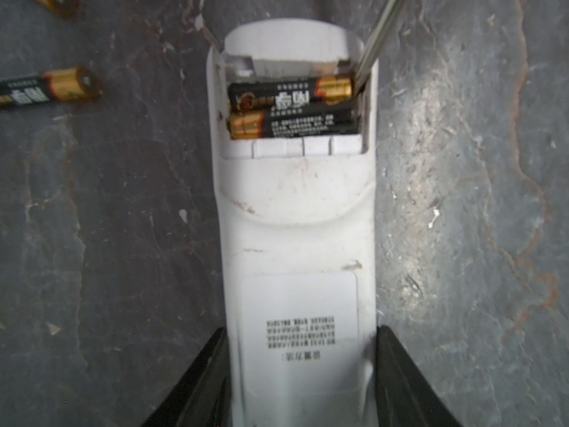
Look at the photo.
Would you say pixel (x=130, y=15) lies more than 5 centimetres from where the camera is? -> Yes
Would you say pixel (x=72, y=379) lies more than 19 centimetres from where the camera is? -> No
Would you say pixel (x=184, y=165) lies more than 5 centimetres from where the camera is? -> Yes
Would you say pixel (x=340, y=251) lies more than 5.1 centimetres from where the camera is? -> Yes
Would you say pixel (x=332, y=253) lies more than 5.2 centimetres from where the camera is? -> Yes
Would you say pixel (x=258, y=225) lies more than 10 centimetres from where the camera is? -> No
